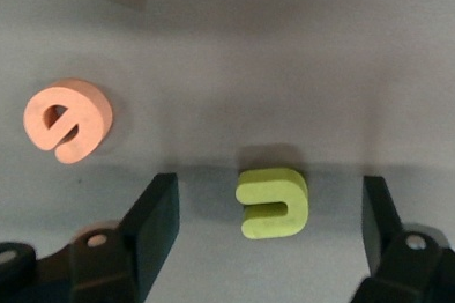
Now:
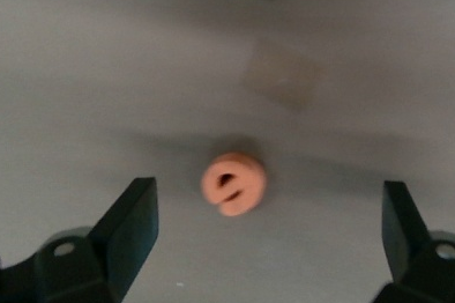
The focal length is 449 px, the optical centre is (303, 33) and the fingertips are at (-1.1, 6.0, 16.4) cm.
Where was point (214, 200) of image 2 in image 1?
[45, 145]
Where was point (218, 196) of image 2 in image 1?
[50, 138]
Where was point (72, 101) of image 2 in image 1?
out of view
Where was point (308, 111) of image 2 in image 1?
[151, 9]
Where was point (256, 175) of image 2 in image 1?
[95, 105]
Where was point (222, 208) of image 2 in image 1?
[57, 154]
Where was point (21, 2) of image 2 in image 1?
out of view
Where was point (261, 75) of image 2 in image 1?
out of view
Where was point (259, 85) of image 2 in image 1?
out of view
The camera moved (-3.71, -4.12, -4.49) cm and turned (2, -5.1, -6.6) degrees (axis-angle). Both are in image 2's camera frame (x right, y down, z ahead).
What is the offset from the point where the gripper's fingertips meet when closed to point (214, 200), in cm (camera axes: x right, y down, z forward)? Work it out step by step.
In image 1: (45, 145)
Lens distortion: small
Without the rotation = (45, 145) rotated by (-2, 5.1, 6.6) degrees = (82, 129)
Shift in x = 82 - 214 = -132 px
Pixels from centre = 82 - 303 = -221 px
Depth = (focal length * move right - pixels from centre * move ahead) / shift = (449 * (-3.71) - (-221) * (-4.49)) / (-132) = (-1665.79 - 992.29) / (-132) = -2658.08 / (-132) = 20.1 cm
Right of the camera = (x - centre x) * depth / focal length = (214 - 303) * 20.1 / 449 = -4.0 cm
Down from the camera = (y - centre y) * depth / focal length = (200 - 33) * 20.1 / 449 = 7.5 cm
From the fingertips = (right, down, depth) - fingertips = (-4.0, 7.5, 20.1) - (-1.1, 6.0, 16.4) = (-2.9, 1.5, 3.7) cm
If I closed now, would that point be between the fingertips? no
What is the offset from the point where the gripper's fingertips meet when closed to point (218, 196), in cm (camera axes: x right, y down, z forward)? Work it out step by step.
In image 1: (50, 138)
Lens distortion: small
Without the rotation = (50, 138) rotated by (-2, 5.1, 6.6) degrees = (88, 123)
Shift in x = 88 - 218 = -130 px
Pixels from centre = 88 - 303 = -215 px
Depth = (focal length * move right - pixels from centre * move ahead) / shift = (449 * (-3.71) - (-215) * (-4.49)) / (-130) = (-1665.79 - 965.35) / (-130) = -2631.14 / (-130) = 20.2 cm
Right of the camera = (x - centre x) * depth / focal length = (218 - 303) * 20.2 / 449 = -3.8 cm
Down from the camera = (y - centre y) * depth / focal length = (196 - 33) * 20.2 / 449 = 7.3 cm
From the fingertips = (right, down, depth) - fingertips = (-3.8, 7.3, 20.2) - (-1.1, 6.0, 16.4) = (-2.7, 1.3, 3.8) cm
If I closed now, would that point be between the fingertips? no
